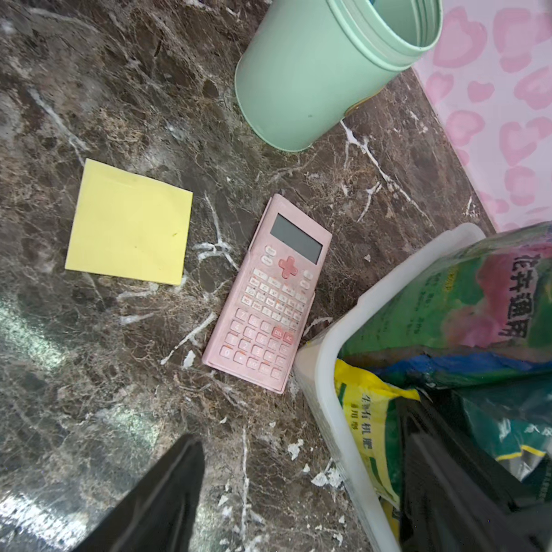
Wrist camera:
With a tolerance of 5cm, is the gripper pointed at the yellow printed fertilizer bag near (365,395)? Yes or no?
no
State the distance between the gripper fingertips and the white basket near (316,357).
11.2cm
is the pink calculator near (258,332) on the gripper's right side
Yes or no?
no
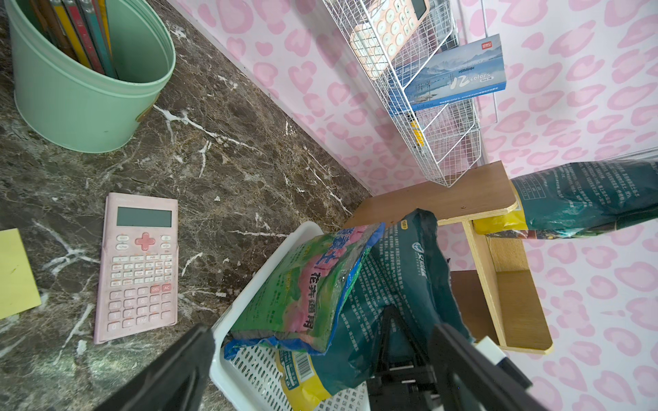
State the distance between the gripper fingertips and the pink calculator near (138,283).
29.9cm
is the glossy green fertilizer bag near (405,271) on the gripper's right side
Yes or no?
yes
